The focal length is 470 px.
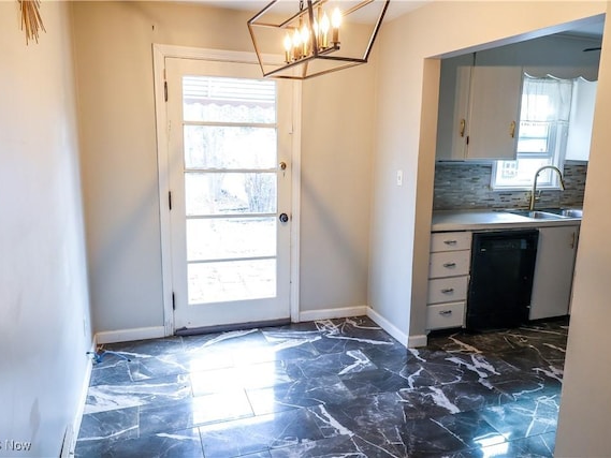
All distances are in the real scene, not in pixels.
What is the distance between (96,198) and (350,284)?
2043mm

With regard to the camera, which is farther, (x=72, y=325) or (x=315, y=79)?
(x=315, y=79)

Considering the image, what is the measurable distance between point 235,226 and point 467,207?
2.07m

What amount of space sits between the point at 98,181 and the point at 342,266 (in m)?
1.93

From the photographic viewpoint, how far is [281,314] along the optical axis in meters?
3.76

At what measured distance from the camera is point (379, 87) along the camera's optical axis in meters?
3.56

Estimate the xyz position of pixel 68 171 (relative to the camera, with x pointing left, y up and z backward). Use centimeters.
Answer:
(127, 31, -253)

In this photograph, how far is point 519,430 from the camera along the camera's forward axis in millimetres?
2365

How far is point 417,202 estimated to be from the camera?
10.3ft

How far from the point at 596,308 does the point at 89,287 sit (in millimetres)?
2922

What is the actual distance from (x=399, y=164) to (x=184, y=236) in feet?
5.39

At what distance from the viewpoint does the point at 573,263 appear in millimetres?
3756

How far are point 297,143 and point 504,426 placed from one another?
7.48 ft

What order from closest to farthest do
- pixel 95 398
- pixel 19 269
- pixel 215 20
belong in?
pixel 19 269 < pixel 95 398 < pixel 215 20

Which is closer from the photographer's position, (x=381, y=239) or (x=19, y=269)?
(x=19, y=269)

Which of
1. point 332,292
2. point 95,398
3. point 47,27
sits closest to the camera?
point 47,27

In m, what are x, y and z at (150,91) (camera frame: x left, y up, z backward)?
(1.04, 0.92, -3.14)

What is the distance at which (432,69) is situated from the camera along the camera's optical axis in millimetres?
2998

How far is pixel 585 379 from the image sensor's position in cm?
163

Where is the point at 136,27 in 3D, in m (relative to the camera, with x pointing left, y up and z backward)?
(1.10, 1.31, -3.05)

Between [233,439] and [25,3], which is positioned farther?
[233,439]

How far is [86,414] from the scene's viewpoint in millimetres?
2484

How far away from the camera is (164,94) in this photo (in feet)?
10.4
